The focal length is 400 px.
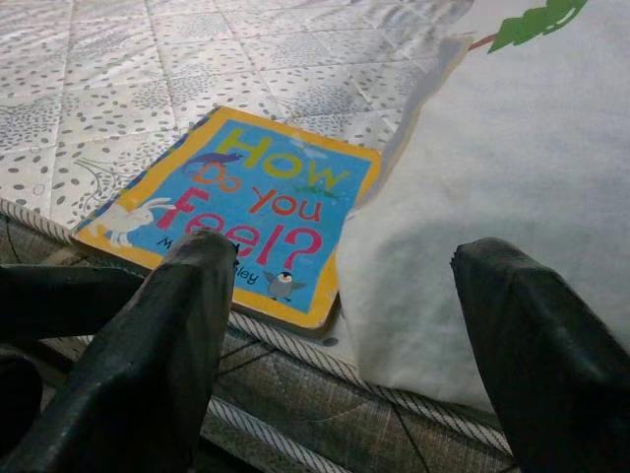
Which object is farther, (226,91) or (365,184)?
(226,91)

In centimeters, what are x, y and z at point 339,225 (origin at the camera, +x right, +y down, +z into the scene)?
(1.7, -0.5, 28.6)

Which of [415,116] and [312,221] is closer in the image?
[415,116]

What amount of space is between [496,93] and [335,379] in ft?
0.529

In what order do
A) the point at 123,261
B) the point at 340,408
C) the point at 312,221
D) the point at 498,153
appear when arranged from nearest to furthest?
1. the point at 498,153
2. the point at 340,408
3. the point at 123,261
4. the point at 312,221

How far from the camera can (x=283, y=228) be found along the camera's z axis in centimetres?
28.0

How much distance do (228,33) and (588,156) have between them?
1.652ft

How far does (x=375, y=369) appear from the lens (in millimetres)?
189

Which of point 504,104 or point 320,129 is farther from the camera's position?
point 320,129

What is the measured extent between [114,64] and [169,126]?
161 mm

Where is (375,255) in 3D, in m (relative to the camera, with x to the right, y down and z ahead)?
(0.028, 0.011, 0.190)

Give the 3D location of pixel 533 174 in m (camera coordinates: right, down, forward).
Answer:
(0.084, -0.022, 0.156)

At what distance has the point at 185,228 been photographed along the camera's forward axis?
27.1 centimetres

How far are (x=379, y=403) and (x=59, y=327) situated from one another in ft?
0.480

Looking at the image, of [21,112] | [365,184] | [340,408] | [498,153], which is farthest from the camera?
[21,112]

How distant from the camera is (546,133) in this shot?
159mm

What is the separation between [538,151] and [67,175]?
12.86 inches

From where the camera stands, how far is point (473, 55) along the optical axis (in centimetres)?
21.4

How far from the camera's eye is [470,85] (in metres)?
0.195

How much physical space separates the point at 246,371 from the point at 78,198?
187 mm

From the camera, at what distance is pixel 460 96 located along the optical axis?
196 mm

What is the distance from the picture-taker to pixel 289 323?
0.229 metres

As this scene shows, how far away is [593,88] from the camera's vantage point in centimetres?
15.8
